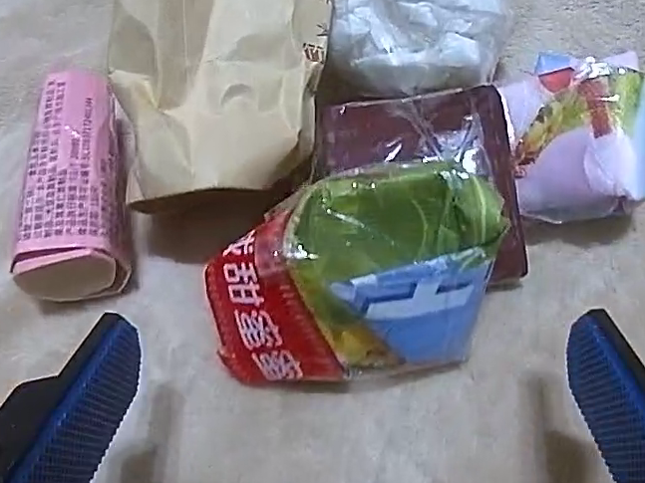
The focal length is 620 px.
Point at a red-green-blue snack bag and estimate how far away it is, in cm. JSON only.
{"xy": [366, 287], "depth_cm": 12.5}
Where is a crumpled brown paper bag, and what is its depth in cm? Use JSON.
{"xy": [215, 58], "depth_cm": 15.2}
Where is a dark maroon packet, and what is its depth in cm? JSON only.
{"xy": [407, 122], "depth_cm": 16.2}
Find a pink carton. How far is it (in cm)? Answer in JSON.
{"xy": [70, 187], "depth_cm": 14.9}
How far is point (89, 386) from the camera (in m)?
0.09
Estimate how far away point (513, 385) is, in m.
0.14
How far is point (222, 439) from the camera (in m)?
0.14
